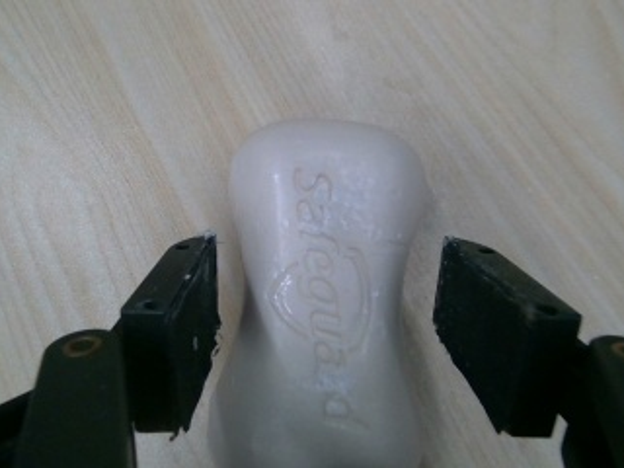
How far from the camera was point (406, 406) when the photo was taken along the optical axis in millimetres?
97

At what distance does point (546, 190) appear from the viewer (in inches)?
5.32

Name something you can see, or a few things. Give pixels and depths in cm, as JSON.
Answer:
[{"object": "soap", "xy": [326, 242], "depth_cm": 9.8}]

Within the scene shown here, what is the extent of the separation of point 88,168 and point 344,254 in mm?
84

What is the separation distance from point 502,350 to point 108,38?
141mm

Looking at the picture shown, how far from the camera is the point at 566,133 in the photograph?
0.456 feet

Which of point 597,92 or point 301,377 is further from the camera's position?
point 597,92

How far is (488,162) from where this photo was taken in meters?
0.135

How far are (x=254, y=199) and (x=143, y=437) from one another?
70 mm

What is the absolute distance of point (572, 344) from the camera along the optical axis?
0.226 ft

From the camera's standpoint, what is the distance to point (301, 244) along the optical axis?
0.319ft

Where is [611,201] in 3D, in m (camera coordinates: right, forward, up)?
(0.092, 0.136, 0.010)

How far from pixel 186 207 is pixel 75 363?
0.072 metres

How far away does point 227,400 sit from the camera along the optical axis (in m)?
0.096

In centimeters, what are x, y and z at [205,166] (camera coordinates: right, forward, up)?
(-3.3, 12.8, 2.1)

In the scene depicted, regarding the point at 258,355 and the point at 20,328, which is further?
the point at 20,328

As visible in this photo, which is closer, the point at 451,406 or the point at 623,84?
the point at 451,406

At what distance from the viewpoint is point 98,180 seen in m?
0.124
